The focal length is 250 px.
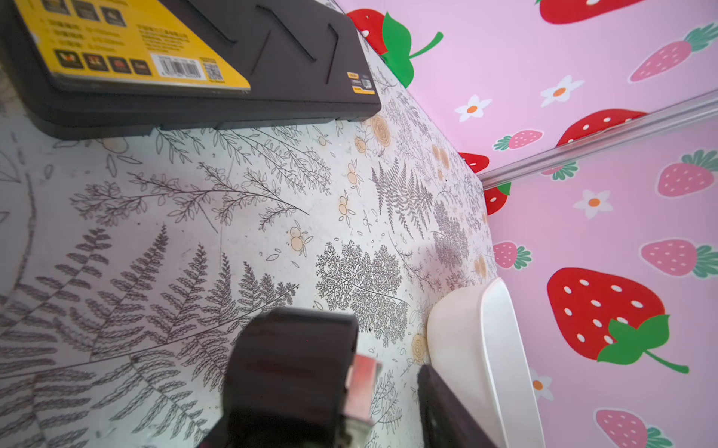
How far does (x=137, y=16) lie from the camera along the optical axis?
0.108 meters

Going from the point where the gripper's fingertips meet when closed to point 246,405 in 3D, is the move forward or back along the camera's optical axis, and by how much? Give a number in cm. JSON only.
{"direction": "back", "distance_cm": 3.7}

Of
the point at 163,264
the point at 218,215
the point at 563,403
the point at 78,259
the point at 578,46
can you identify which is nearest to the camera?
the point at 78,259

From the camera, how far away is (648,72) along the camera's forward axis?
42.6 centimetres

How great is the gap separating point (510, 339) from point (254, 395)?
0.400 m

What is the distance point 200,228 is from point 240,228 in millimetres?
22

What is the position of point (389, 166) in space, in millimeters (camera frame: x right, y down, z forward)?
(50, -77, 306)

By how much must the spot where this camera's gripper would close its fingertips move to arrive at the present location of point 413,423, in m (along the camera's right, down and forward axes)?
(0.063, 0.119, 0.147)

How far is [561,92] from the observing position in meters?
0.460

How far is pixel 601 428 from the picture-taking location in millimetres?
488

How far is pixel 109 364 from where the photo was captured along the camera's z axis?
0.100m

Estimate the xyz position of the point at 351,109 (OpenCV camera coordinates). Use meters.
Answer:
(0.002, -0.106, 0.227)

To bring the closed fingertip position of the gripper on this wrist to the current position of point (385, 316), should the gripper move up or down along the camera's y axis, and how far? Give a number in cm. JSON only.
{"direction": "down", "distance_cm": 2.3}

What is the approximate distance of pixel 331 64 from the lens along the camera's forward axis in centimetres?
21.1

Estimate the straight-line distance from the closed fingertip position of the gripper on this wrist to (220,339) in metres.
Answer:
0.076

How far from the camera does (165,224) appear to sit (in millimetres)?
124

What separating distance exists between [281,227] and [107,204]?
0.086 meters

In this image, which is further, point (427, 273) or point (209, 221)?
point (427, 273)

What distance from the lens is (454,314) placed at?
0.267m

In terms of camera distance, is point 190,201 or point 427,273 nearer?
point 190,201

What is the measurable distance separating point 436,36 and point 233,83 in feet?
1.154

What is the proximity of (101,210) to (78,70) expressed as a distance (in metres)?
0.049

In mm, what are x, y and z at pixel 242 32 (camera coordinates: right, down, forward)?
(-63, -112, 149)

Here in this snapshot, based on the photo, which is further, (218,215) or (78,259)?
(218,215)

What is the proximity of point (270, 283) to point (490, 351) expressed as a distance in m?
0.355

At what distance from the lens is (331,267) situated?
0.200 metres

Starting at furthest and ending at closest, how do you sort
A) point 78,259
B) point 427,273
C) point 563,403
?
1. point 563,403
2. point 427,273
3. point 78,259
